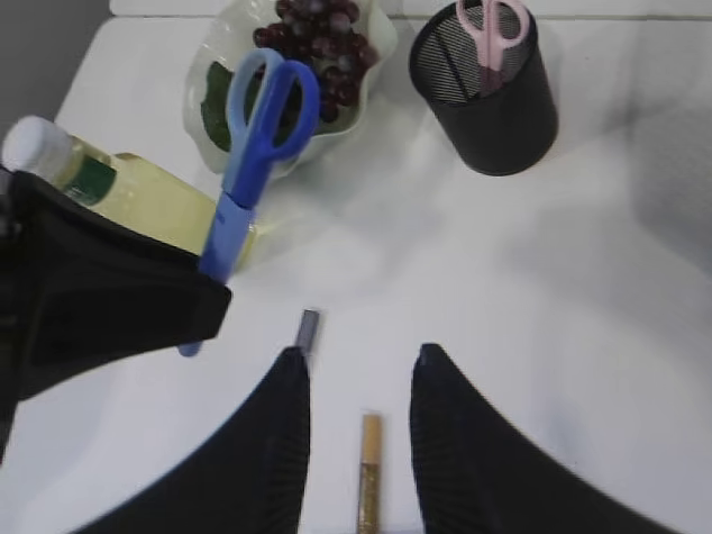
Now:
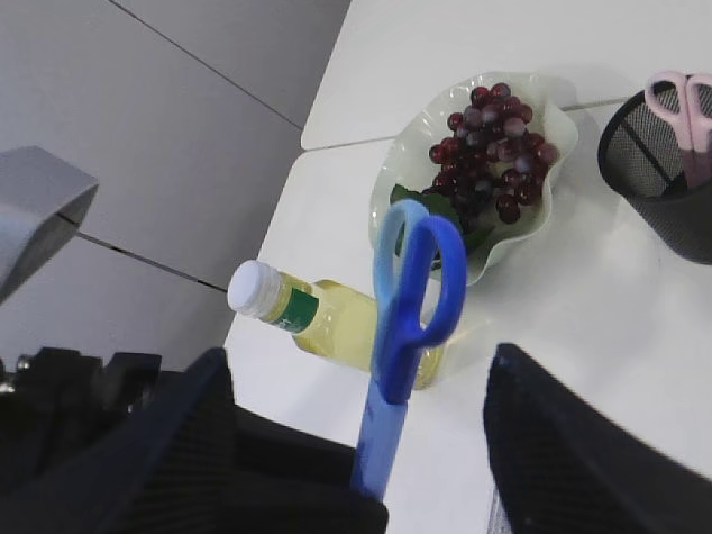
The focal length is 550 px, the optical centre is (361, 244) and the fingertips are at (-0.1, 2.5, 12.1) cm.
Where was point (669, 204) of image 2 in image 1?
[465, 109]
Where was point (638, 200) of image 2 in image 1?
[440, 106]
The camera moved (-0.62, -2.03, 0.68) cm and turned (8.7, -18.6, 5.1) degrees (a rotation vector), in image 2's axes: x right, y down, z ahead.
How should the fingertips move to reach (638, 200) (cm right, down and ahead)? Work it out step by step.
In image 1: (440, 106)
Lens distortion: small
Corrected for the turn = (440, 106) rotated by (-8.7, 18.6, -5.1) degrees = (623, 168)
Disparity in y = 168 - 200 = -32 px
Pixels from centre = 168 - 244 = -76 px
Depth = (focal length * move down - pixels from centre * move ahead) / disparity = (550 * (-2.03) - (-76) * 0.68) / (-32) = (-1116.5 - (-51.68)) / (-32) = -1064.82 / (-32) = 33.3 cm
Right of the camera ≈ 16.6 cm
Down from the camera ≈ -2.7 cm
From the fingertips = (right, down, depth) - fingertips = (16.6, -2.7, 33.3) - (-0.1, 2.5, 12.1) = (16.7, -5.2, 21.2) cm
Between the fingers? no
